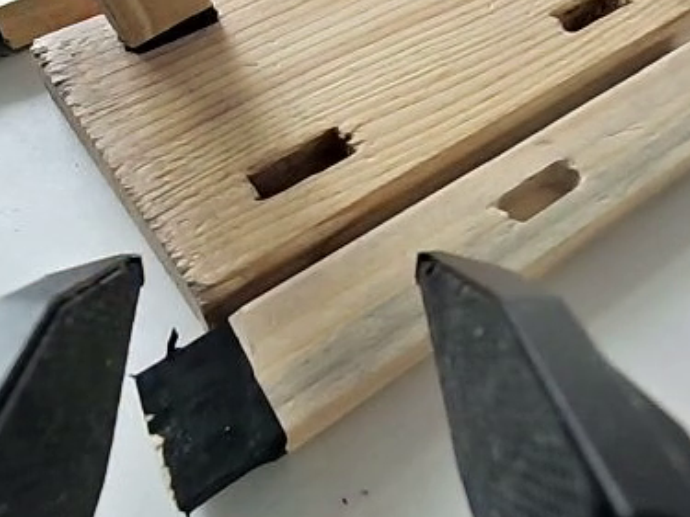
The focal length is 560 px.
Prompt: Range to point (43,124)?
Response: 20.3 centimetres

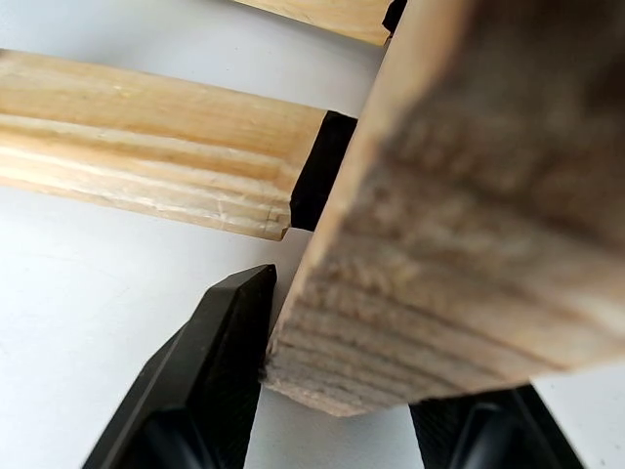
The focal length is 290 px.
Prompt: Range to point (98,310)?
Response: 8.8 centimetres

